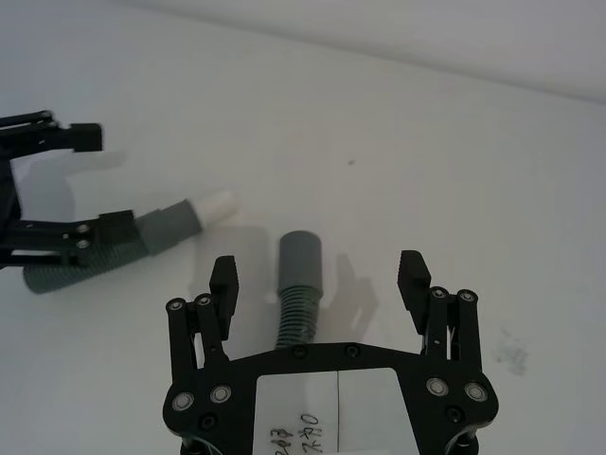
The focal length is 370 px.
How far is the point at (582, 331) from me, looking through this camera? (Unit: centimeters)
Close to 21.8cm.
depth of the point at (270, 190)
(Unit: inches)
Depth: 10.4in.
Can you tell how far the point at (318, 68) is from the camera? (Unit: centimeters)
About 35.1cm from the camera.
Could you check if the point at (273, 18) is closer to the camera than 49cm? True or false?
True
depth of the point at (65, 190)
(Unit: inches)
Its depth is about 10.1in.
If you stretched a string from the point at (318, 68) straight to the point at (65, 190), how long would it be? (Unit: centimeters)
It's about 23.8cm.
